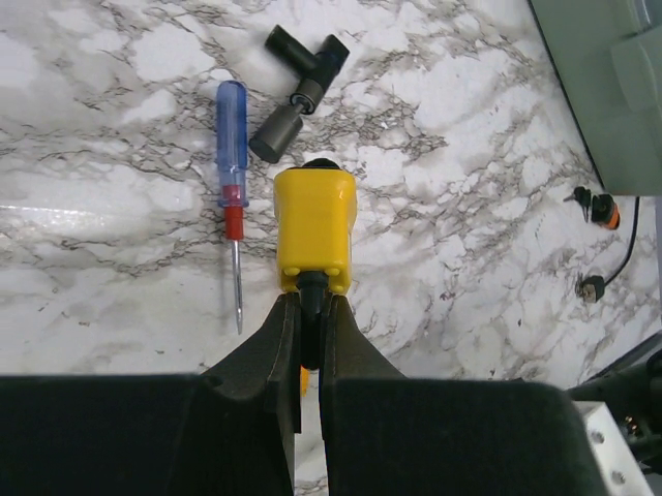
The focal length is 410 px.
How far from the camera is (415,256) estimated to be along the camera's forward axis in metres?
0.43

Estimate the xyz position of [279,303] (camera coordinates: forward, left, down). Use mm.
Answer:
(128, 17, 16)

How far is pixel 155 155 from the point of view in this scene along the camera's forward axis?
0.961ft

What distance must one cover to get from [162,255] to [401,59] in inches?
12.02

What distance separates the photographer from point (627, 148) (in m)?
0.56

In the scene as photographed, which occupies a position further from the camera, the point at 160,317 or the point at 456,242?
the point at 456,242

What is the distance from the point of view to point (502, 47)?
50.3 centimetres

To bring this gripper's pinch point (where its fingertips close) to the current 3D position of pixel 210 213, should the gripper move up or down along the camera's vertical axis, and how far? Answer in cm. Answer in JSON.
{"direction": "up", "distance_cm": 5.0}

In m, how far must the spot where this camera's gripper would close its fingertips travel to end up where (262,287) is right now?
0.20

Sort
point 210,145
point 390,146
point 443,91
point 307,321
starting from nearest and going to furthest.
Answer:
point 307,321
point 210,145
point 390,146
point 443,91

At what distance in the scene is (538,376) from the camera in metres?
0.56

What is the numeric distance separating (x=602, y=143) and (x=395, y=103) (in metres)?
0.37

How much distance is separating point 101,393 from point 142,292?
0.28 m

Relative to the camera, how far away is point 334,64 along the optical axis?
34.7 centimetres

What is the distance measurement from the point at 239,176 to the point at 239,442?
0.28m

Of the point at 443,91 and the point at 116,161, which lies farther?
the point at 443,91

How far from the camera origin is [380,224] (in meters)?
0.40

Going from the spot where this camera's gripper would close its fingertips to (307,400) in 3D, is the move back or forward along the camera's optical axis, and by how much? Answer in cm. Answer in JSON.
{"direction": "back", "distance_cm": 10.9}

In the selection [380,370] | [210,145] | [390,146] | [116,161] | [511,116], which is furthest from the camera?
[511,116]

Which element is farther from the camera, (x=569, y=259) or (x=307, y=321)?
(x=569, y=259)

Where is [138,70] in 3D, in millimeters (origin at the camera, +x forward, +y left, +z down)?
(285, 140, -130)

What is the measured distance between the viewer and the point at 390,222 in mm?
412

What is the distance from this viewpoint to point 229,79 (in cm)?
32.0

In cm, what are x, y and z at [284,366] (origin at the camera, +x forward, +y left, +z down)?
(8.2, 1.0, 2.3)

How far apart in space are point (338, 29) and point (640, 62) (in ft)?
1.20

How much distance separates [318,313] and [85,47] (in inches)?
10.49

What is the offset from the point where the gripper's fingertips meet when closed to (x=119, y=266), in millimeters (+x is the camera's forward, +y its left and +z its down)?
(132, 144, -10)
